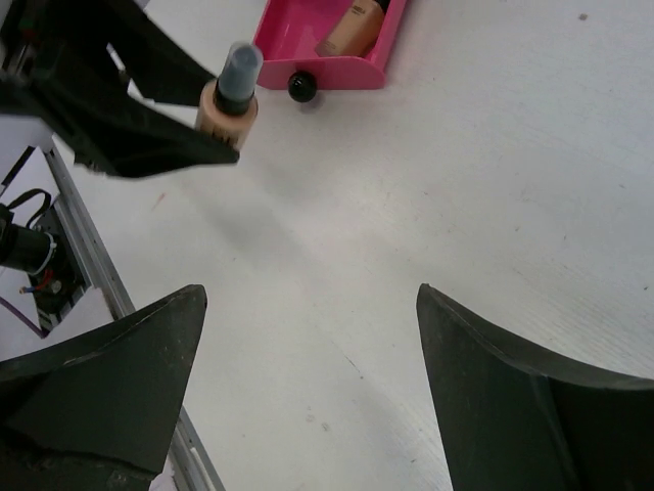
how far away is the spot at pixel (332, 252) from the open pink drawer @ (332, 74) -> Around 177 mm
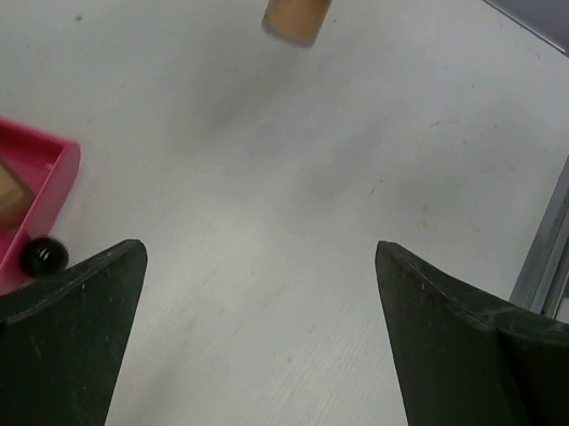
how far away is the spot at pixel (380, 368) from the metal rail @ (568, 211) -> Around 272 mm
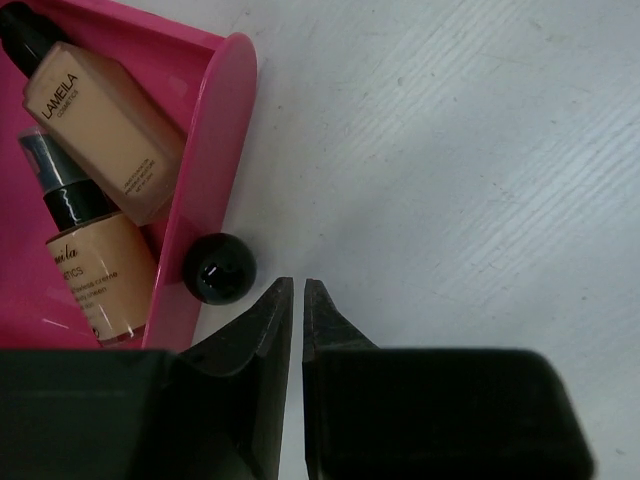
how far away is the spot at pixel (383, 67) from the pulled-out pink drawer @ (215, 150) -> Around 74 mm
